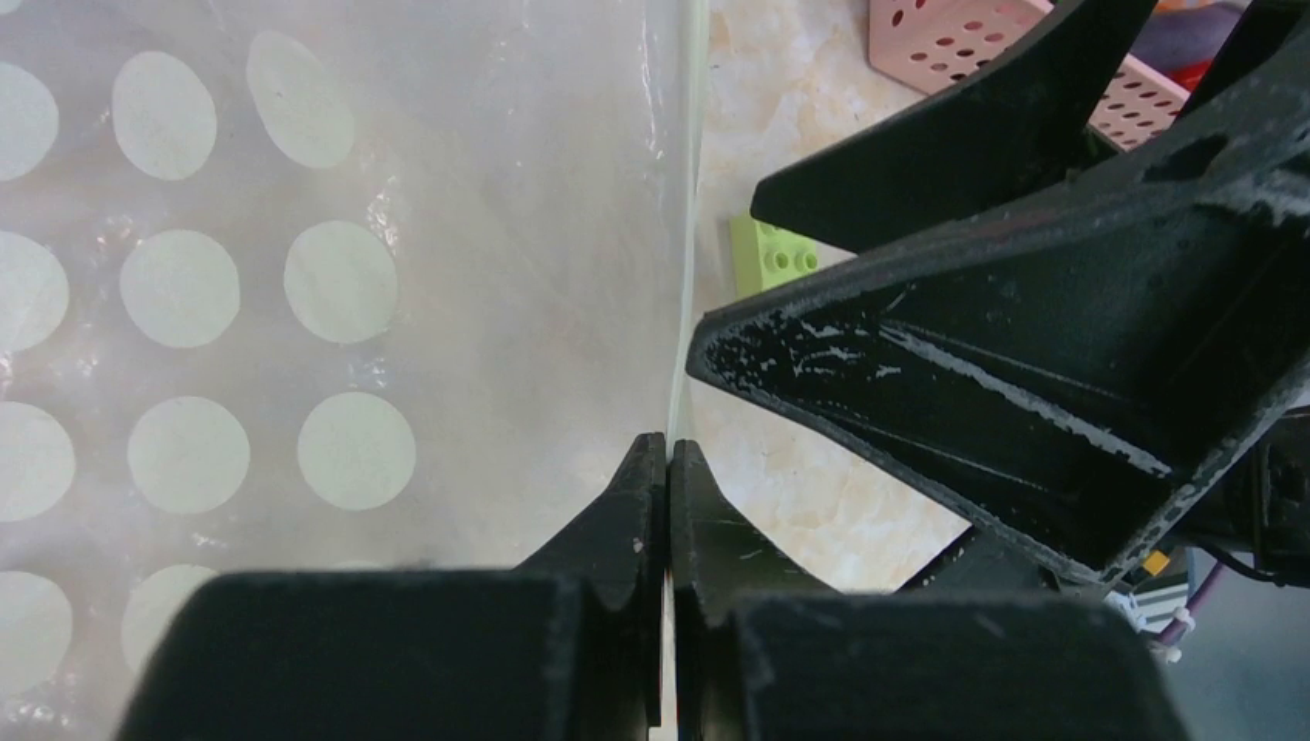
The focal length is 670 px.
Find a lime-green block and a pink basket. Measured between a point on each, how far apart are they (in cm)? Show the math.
Lime-green block: at (776, 255), depth: about 27.9 cm
Pink basket: at (935, 37), depth: about 31.9 cm
Offset in the image plane: about 14.0 cm
Depth offset = 31.9 - 27.9 = 4.0 cm
Distance = sqrt(offset in the image plane^2 + depth offset^2) = sqrt(14.0^2 + 4.0^2) = 14.6 cm
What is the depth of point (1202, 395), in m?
0.097
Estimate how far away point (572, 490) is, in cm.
24.9
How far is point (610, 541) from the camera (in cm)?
8.9
